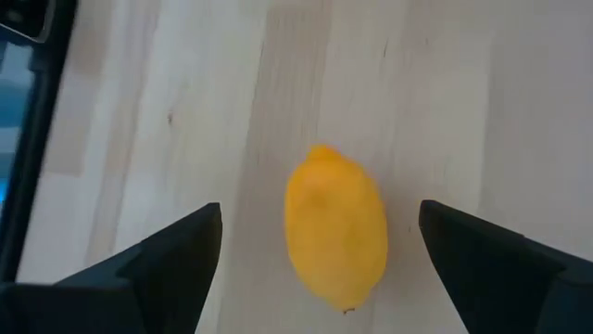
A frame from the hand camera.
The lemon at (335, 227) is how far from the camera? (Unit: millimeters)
129

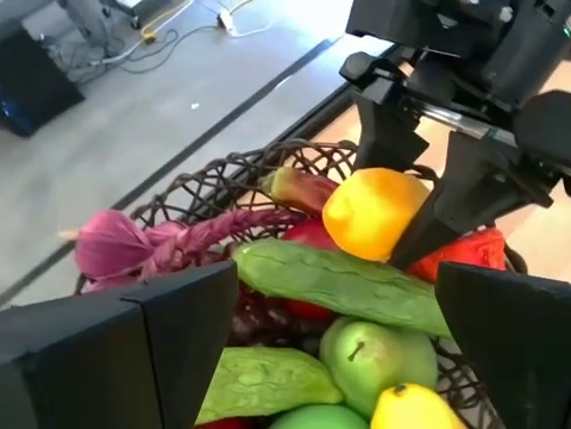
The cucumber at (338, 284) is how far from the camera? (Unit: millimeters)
227

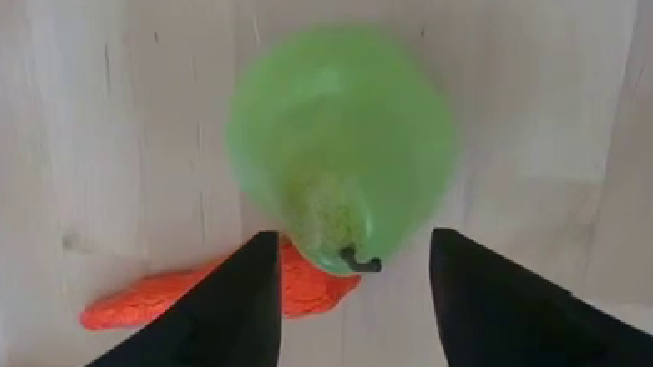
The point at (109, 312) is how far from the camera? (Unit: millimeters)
244

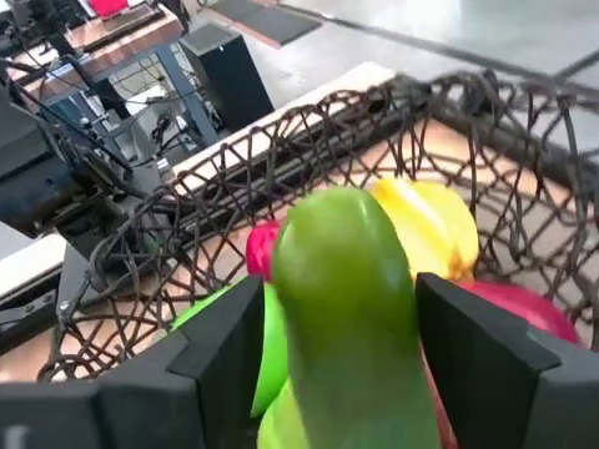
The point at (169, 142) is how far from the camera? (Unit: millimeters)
1871

